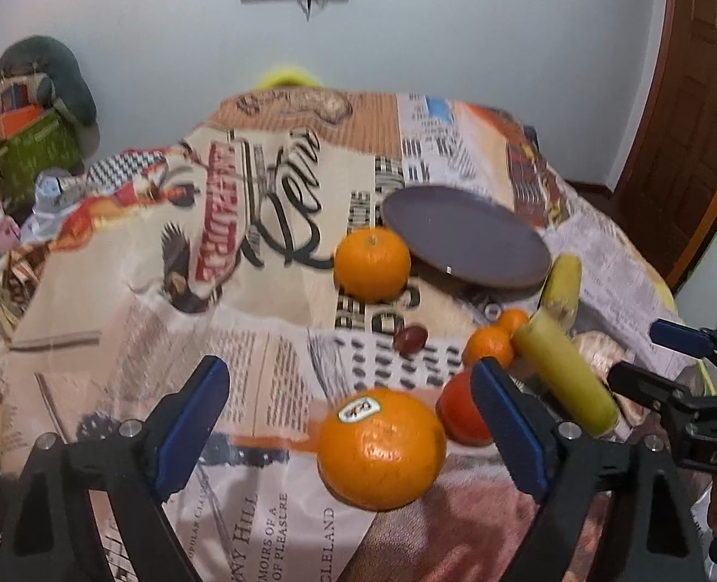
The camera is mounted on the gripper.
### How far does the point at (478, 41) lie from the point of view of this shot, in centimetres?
Maybe 109.3 centimetres.

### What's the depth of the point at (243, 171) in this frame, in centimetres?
I'd say 39.5 centimetres.

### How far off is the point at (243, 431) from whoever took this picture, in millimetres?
Somewhere near 186 millimetres.

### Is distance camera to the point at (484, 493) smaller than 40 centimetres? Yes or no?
yes

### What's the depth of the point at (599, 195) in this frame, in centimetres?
Depth: 184.6 centimetres.

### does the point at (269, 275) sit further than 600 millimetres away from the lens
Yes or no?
no

